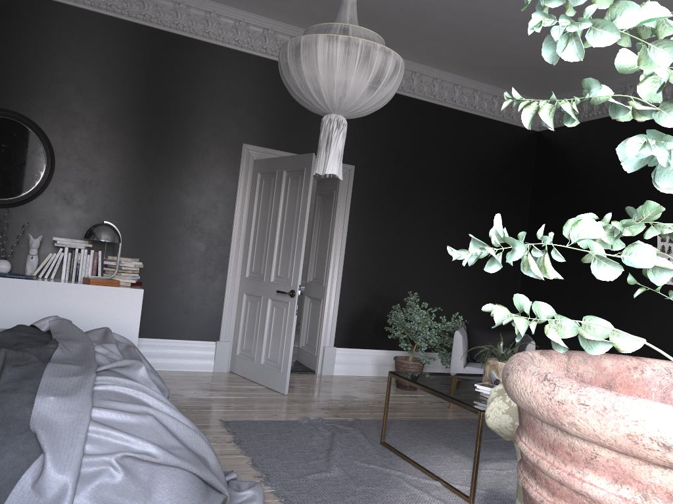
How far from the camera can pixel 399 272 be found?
7358 mm

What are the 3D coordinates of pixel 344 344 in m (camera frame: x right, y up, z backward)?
(0.09, -0.99, -7.08)

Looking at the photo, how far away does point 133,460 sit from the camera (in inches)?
88.0

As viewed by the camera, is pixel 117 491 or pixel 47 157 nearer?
pixel 117 491

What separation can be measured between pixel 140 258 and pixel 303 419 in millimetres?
2535

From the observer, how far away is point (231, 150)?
637 centimetres

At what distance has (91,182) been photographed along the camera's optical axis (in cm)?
580

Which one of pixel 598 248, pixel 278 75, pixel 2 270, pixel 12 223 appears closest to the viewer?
pixel 598 248

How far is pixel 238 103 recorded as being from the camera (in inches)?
251

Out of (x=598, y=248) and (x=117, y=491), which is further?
(x=117, y=491)

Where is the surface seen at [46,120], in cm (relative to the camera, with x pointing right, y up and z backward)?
(-278, 138, -560)

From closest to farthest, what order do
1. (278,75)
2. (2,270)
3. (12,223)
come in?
(2,270) < (12,223) < (278,75)

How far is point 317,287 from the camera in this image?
7.21m

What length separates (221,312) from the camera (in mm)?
6417

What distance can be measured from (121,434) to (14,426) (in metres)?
0.38

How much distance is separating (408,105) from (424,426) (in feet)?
13.3

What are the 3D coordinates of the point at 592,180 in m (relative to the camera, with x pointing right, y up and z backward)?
(3.19, 1.04, -7.27)

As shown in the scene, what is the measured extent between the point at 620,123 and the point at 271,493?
6.08 m

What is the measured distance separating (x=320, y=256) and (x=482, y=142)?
269 cm

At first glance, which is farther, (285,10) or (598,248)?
(285,10)

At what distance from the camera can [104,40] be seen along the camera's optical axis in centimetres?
578

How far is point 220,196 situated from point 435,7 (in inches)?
115

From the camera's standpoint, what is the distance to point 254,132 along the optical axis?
6476 millimetres
